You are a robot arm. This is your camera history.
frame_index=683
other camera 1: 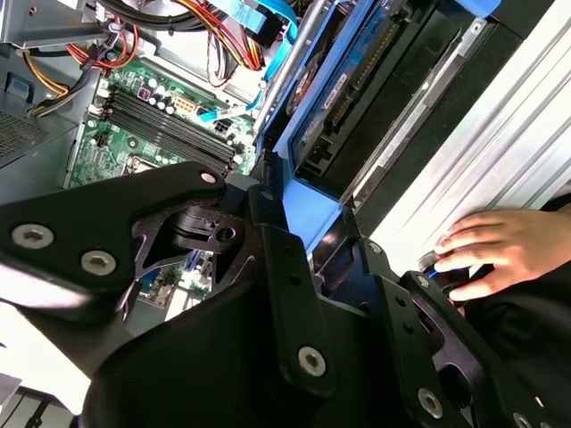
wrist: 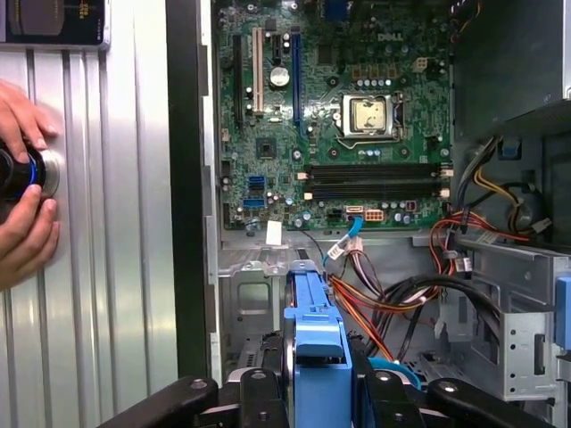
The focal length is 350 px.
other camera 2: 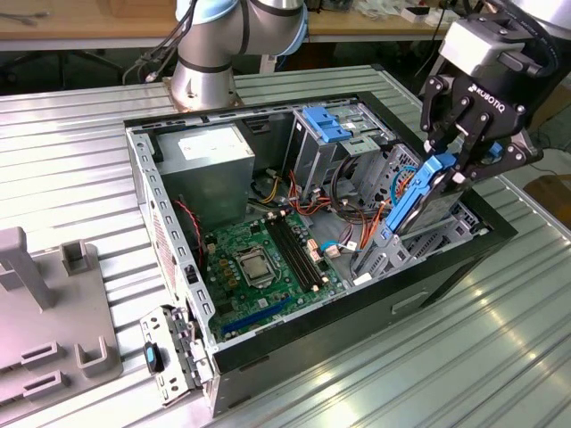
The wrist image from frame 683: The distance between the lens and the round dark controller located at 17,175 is 13.7 in.
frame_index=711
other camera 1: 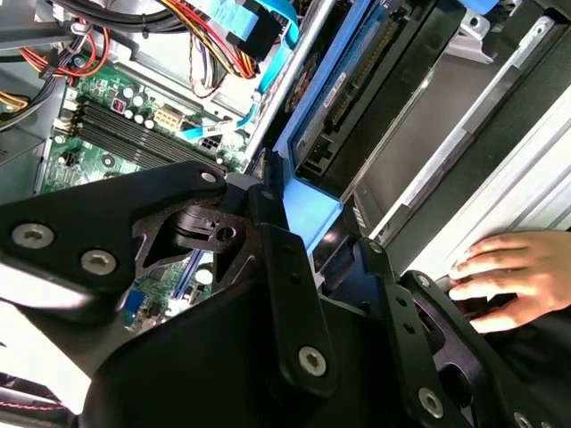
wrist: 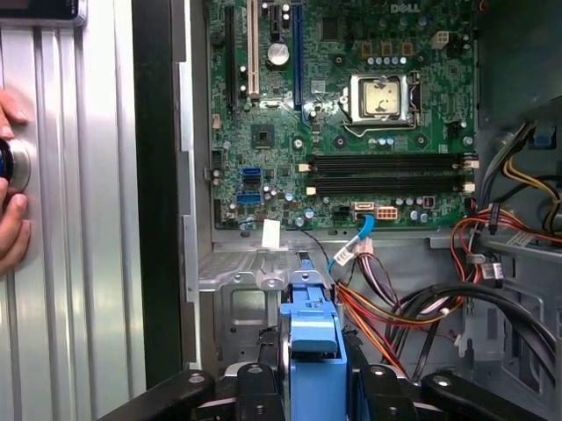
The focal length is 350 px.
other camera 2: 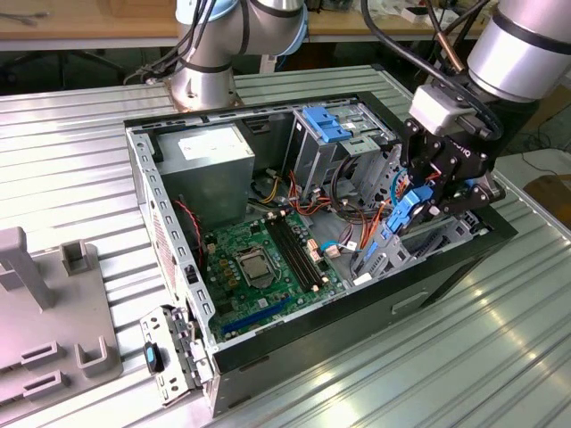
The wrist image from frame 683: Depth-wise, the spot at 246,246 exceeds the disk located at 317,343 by 10.0 in.
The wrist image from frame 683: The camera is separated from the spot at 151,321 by 15.5 in.
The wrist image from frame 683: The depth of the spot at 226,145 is 14.6 in.
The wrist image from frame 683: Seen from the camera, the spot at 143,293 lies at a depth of 15.5 in.
